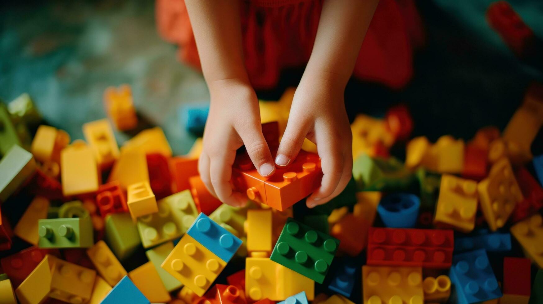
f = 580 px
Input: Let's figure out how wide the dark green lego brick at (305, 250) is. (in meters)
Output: about 0.042 meters
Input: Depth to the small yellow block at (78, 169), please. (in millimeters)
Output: about 469 millimeters
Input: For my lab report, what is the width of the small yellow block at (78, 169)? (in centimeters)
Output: about 3.0 centimeters
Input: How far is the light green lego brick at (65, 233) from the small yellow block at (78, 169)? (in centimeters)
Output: about 6.7 centimeters
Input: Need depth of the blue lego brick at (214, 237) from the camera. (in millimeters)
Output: about 421 millimeters
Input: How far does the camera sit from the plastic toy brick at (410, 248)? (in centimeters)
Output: about 42.9 centimeters
